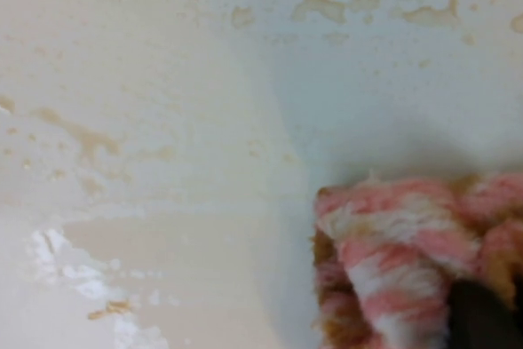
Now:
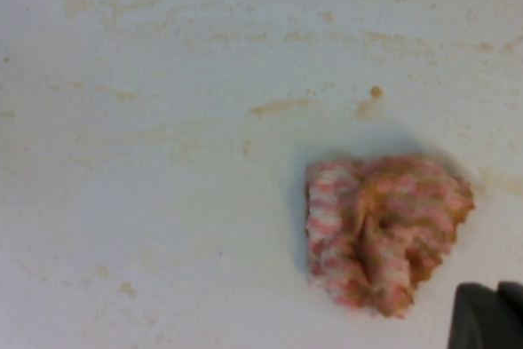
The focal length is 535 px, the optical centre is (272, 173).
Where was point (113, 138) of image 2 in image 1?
[74, 233]
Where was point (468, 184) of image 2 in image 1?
out of view
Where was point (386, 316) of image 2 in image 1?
out of view
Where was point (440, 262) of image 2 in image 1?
out of view
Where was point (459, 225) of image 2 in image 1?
out of view
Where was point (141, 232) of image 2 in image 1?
out of view
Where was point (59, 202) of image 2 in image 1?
out of view
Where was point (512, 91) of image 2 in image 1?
out of view
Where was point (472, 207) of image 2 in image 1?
out of view
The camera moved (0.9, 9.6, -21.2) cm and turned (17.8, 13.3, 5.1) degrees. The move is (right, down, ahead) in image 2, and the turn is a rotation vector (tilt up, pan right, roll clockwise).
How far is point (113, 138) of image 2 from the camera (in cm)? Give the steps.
In image 1: (74, 233)
Lens distortion: small
With the camera's turn undone = (74, 233) rotated by (-17.8, -13.3, -5.1) degrees = (-99, 464)
Disparity in y = 464 - 138 = 326 px
Pixels from centre = 464 - 173 = 291 px
Depth = (focal length * move down - pixels from centre * move ahead) / disparity = (535 * 9.6 - 291 * (-21.2)) / 326 = (5136 - (-6169.2)) / 326 = 11305.2 / 326 = 34.7 cm
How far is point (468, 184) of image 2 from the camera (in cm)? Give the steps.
In image 1: out of view, so can't triangulate
Depth ~ 33.5 cm
